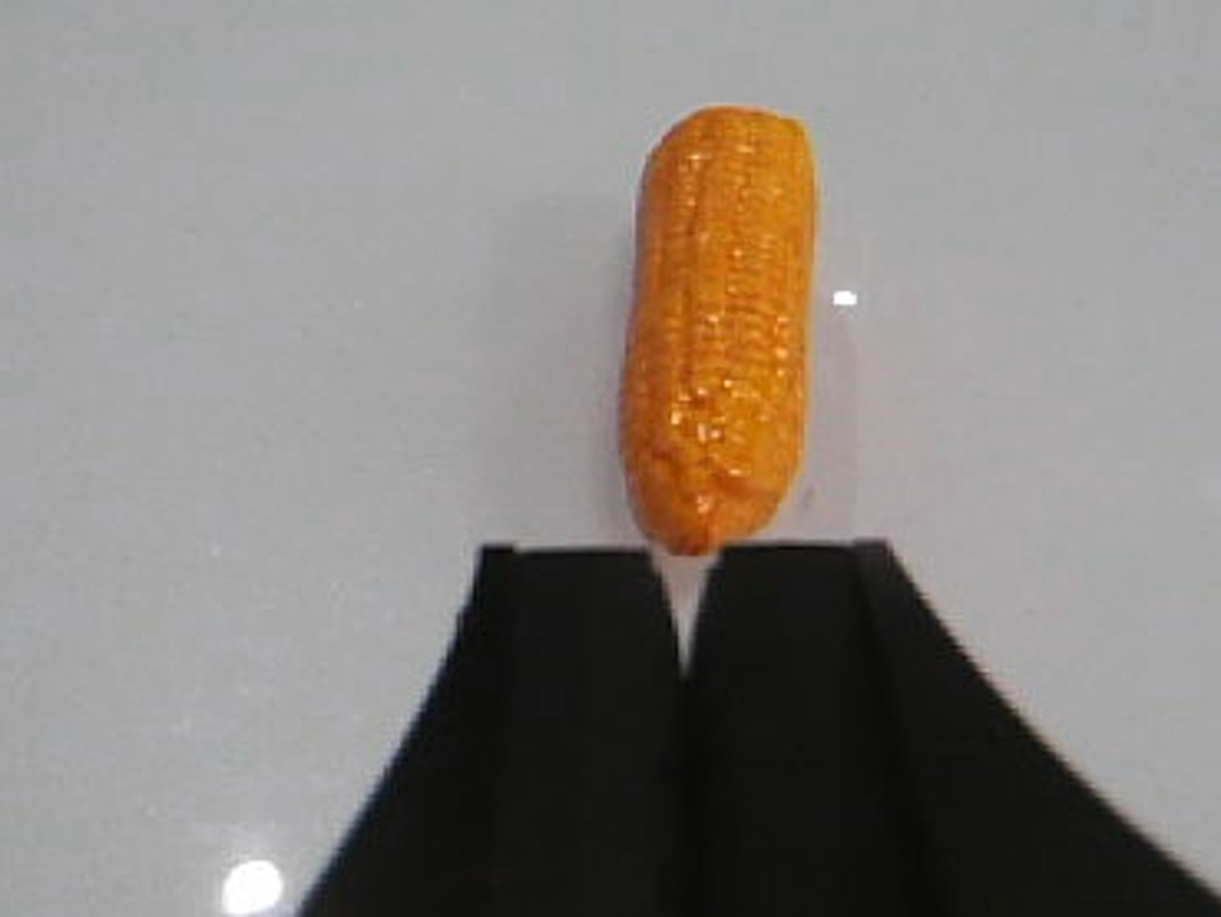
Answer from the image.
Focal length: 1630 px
**Question:** For this image, determine the depth of the corn at (726, 213). (Unit: centimeters) Format: JSON
**Answer:** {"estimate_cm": 36.5}

**Question:** How much jaw opening does the corn at (726, 213) require, in centimeters? Format: JSON
**Answer:** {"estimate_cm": 3.7}

